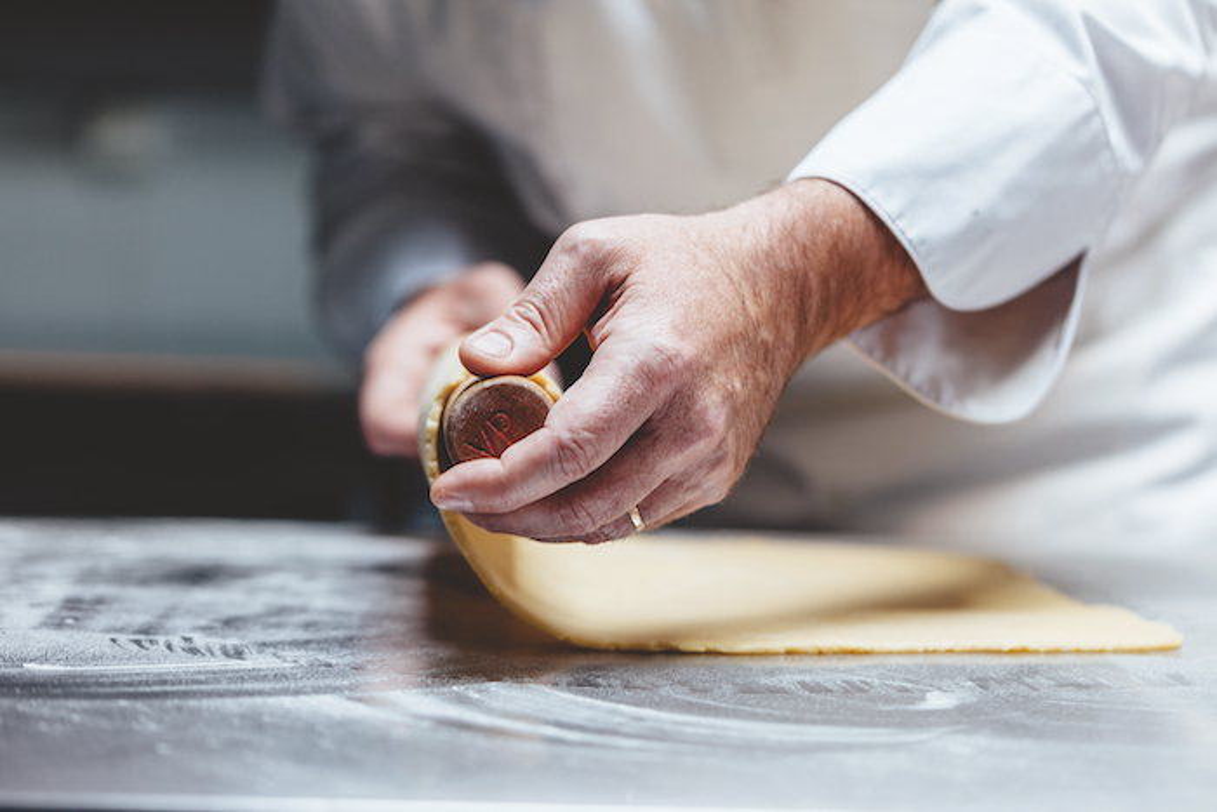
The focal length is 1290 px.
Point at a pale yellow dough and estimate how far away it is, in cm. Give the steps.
Pixel: (774, 590)
Endpoints: (456, 543), (1181, 642)
Span in the image = sqrt((1181 - 456)^2 + (642 - 543)^2) = 732 px
Real span ≈ 27.5 cm
Depth = focal length * real span / span in the image = 1290 * 27.5 / 732 = 48.5 cm
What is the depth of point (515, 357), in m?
0.389
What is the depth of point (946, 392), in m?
0.530
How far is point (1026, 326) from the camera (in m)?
0.529
